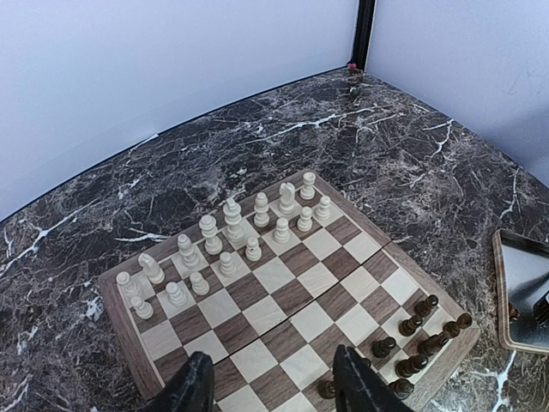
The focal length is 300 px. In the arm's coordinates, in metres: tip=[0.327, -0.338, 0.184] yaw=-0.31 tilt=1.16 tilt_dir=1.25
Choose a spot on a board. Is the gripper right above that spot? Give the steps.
Board: pixel (324, 289)
Spot straight below the gripper: (270, 400)
Gap right in the image ≈ 0.052 m
Gap up in the image ≈ 0.101 m
Image right, in the arm's axes = (cos(yaw), sin(yaw)) = (cos(-0.31), sin(-0.31)) = (0.952, -0.305)
Image up, in the arm's axes = (-sin(yaw), cos(yaw)) = (0.305, 0.952)
Move = gap right × image right + gap up × image up = 0.052 × (0.952, -0.305) + 0.101 × (0.305, 0.952) = (0.080, 0.080) m
New position = tip + move = (0.327, -0.338) + (0.080, 0.080) = (0.407, -0.258) m
Length of the move = √(0.080² + 0.080²) = 0.113 m
Lined up (within 0.02 m)? 0.113 ≥ 0.02, so no
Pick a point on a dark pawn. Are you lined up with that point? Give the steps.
Dark pawn: pixel (382, 348)
Spot straight below the gripper: (270, 400)
Gap right in the image ≈ 0.092 m
Gap up in the image ≈ 0.035 m
Image right, in the arm's axes = (cos(yaw), sin(yaw)) = (cos(-0.31), sin(-0.31)) = (0.952, -0.305)
Image up, in the arm's axes = (-sin(yaw), cos(yaw)) = (0.305, 0.952)
Move = gap right × image right + gap up × image up = 0.092 × (0.952, -0.305) + 0.035 × (0.305, 0.952) = (0.098, 0.005) m
New position = tip + move = (0.327, -0.338) + (0.098, 0.005) = (0.425, -0.333) m
Length of the move = √(0.098² + 0.005²) = 0.098 m
Lined up (within 0.02 m)? 0.098 ≥ 0.02, so no
